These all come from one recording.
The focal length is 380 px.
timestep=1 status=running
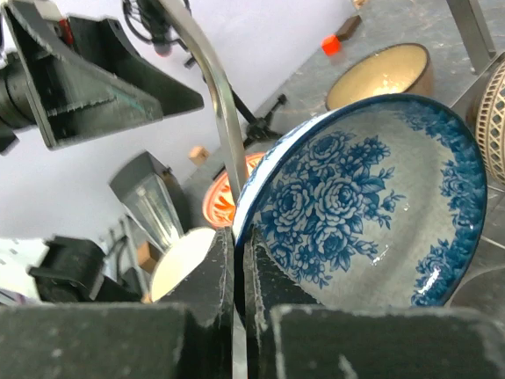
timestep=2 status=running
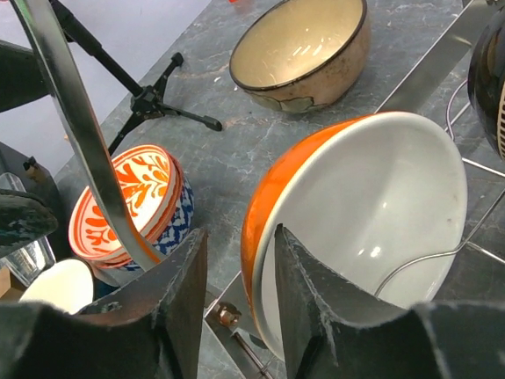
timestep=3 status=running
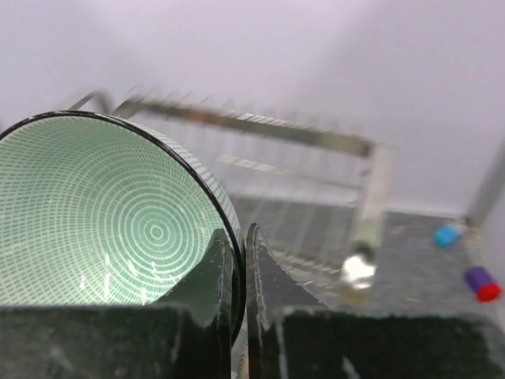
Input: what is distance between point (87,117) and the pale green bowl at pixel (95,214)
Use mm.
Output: 58 mm.
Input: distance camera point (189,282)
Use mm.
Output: 91 mm.
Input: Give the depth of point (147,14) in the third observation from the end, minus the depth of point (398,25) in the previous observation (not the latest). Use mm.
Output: 143 mm.
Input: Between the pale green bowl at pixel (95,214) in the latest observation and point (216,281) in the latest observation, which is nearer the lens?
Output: Point (216,281) in the latest observation.
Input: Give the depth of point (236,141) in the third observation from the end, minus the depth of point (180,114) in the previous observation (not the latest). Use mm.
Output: -197 mm.
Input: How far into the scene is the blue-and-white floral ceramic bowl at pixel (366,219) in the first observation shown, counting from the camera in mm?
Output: 191 mm.
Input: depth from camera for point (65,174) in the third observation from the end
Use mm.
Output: 740 mm.
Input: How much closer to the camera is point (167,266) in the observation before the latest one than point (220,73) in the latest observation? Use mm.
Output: 653 mm.
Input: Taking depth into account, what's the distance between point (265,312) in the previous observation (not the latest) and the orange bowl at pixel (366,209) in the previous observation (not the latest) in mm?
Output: 77 mm.
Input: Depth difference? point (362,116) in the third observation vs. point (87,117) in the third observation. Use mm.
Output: 639 mm.
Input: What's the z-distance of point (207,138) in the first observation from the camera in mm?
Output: 826 mm.
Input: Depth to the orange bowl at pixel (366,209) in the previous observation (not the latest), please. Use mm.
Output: 189 mm.
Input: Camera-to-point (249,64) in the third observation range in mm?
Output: 732 mm.
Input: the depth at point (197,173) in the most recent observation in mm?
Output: 116 mm.
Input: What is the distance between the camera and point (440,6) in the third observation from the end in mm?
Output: 610 mm.
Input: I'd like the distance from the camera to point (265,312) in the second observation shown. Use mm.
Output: 146 mm.
